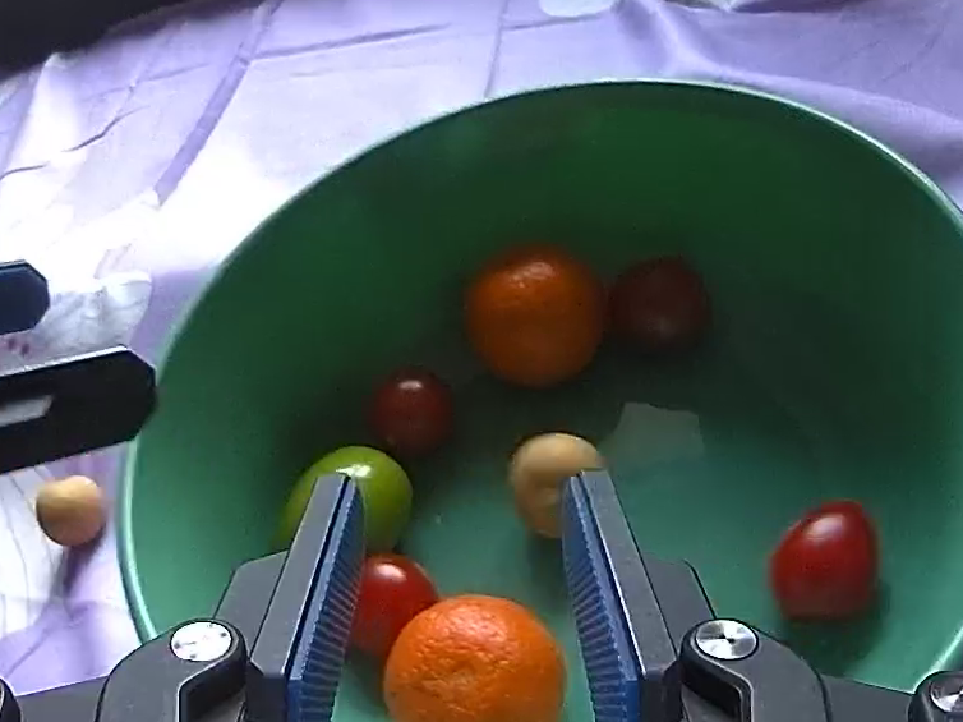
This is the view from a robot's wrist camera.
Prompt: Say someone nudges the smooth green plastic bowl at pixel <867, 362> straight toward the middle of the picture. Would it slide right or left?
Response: Left

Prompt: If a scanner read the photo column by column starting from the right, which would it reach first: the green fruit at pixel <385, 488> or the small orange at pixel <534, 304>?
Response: The small orange

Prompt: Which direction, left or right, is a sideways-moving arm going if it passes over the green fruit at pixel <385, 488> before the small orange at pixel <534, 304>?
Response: Right

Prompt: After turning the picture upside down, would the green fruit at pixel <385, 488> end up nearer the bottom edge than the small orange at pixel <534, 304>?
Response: No

